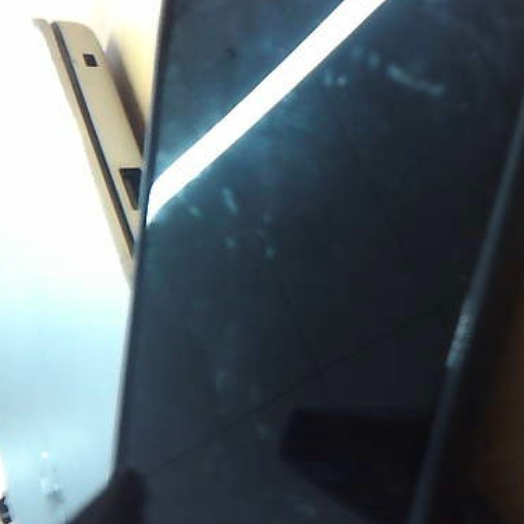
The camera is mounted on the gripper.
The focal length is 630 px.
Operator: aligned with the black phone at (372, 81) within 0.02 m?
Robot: No.
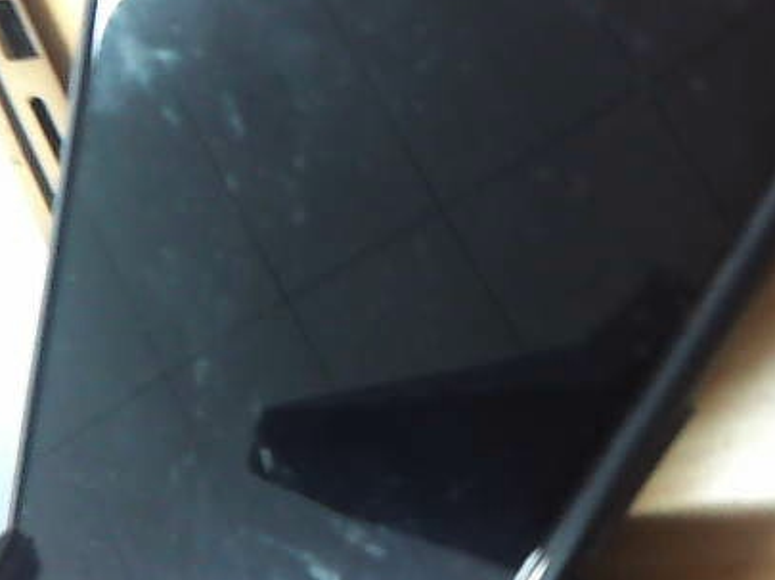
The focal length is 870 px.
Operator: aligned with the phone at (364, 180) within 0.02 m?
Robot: No.
